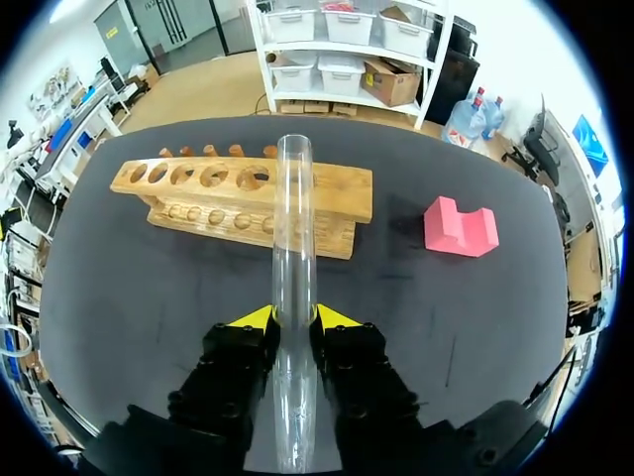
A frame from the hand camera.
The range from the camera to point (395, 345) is 15.4 cm.
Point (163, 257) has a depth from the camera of 20.1 cm.
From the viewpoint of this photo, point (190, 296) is 18.3 cm away.
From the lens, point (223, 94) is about 163.9 cm away.
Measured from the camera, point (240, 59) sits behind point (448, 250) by 186.0 cm.
